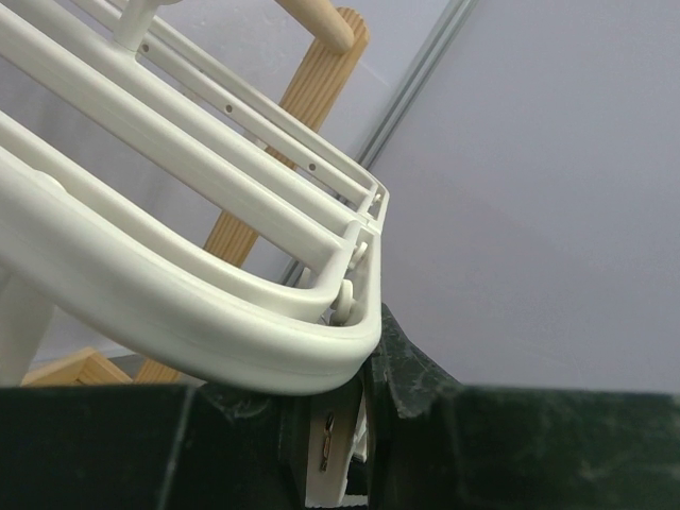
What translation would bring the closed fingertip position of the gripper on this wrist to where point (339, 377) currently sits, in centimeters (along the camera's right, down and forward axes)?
(0.1, 0.5, -5.9)

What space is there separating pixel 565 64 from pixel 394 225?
393 millimetres

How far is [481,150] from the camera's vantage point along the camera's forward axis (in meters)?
0.806

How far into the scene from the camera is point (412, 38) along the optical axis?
0.815m

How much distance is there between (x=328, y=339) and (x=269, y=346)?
0.012m

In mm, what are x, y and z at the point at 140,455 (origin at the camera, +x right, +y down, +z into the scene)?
(-14, 14, 31)

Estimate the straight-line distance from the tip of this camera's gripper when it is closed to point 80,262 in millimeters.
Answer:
84

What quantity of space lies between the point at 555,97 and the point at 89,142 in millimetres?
691

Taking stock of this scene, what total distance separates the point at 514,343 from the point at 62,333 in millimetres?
694

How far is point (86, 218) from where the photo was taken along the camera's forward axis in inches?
3.18

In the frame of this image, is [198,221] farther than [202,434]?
Yes

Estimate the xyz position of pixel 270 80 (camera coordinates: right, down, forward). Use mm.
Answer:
(-95, -240, 632)

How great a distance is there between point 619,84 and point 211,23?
609 mm

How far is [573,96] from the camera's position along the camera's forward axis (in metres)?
0.738

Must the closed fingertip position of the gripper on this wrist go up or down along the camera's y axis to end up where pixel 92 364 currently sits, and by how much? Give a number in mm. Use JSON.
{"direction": "down", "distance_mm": 131}

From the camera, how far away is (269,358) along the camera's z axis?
82mm

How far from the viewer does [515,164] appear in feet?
2.545

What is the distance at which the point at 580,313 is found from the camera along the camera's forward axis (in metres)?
0.712

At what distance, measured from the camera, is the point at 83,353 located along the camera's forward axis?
61.7 cm

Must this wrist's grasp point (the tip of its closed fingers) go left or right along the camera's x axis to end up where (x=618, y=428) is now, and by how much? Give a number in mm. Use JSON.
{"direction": "right", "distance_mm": 21}

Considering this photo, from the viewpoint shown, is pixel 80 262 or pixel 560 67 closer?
pixel 80 262

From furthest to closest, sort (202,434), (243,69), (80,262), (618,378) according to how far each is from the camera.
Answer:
(618,378)
(243,69)
(80,262)
(202,434)

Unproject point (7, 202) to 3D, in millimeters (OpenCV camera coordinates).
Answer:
(-58, -9, 79)

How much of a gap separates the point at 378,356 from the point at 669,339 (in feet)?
2.407

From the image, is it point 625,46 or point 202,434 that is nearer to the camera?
point 202,434

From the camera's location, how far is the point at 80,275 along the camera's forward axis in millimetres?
79

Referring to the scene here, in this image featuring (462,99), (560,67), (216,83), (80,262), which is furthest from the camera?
(462,99)
